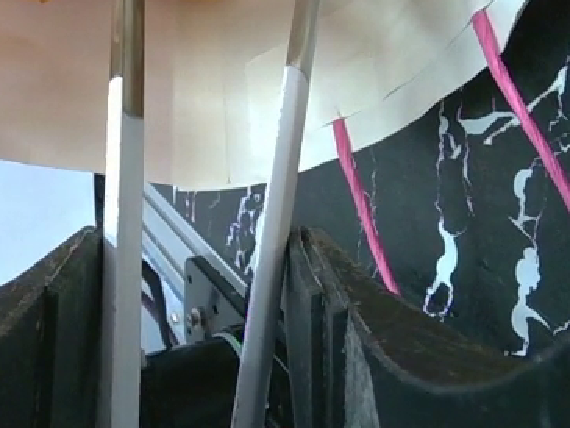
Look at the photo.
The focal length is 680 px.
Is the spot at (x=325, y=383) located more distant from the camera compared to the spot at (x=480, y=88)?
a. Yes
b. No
b

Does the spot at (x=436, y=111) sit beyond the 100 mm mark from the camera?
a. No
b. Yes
b

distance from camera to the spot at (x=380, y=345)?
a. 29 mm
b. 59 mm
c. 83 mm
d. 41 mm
c

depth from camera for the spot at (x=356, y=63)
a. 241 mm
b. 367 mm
a

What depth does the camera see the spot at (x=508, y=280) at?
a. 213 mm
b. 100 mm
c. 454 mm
a

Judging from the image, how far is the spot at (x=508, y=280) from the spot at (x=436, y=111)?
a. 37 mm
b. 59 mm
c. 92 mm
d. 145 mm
b

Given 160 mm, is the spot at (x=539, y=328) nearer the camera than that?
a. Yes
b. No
b

